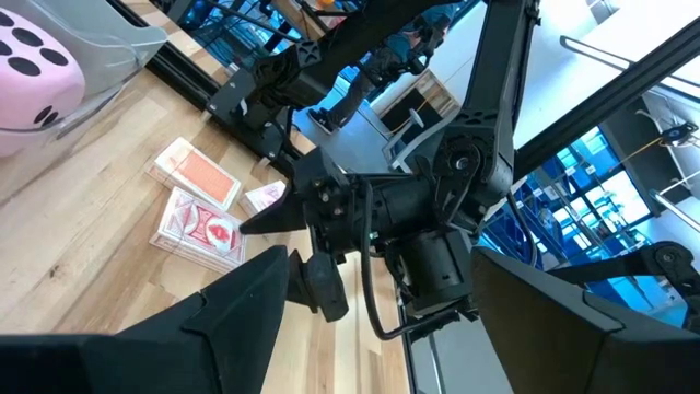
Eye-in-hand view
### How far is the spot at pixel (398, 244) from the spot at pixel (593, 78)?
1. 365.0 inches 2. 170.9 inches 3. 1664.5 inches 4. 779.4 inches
2.

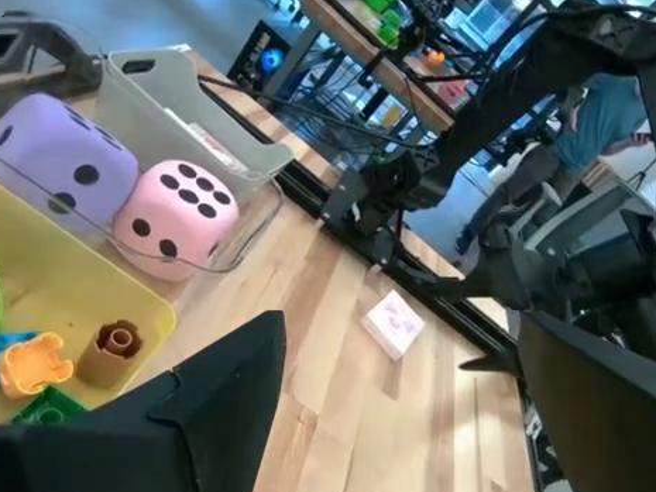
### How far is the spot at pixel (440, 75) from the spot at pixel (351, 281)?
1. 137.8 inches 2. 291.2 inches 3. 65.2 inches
3.

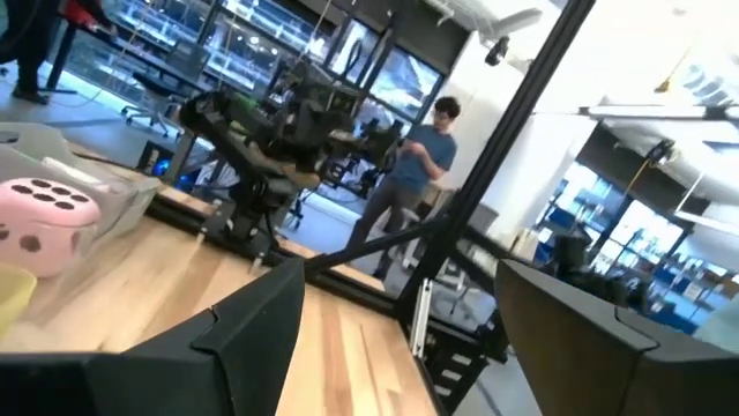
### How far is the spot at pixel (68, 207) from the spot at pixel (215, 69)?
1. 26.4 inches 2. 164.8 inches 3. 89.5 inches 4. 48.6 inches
2.

